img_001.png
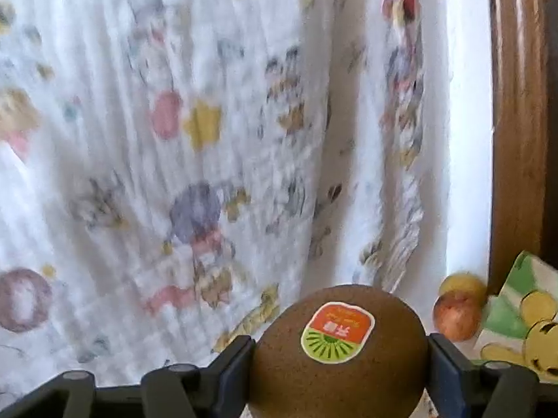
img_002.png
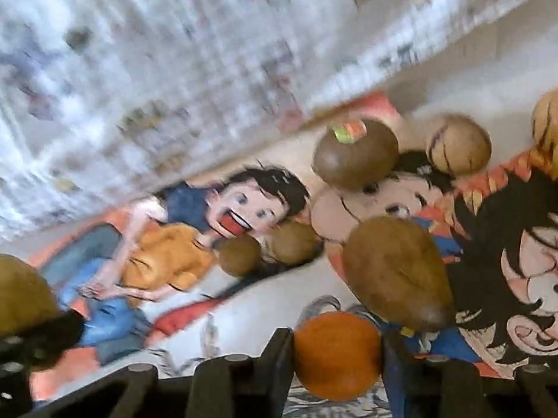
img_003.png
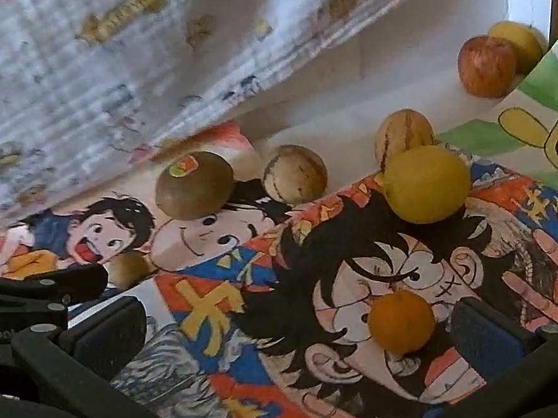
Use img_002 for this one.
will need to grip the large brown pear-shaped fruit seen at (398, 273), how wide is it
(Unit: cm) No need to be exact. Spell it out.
Five centimetres
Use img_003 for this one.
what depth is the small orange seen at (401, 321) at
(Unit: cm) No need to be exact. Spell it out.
Twenty-five centimetres
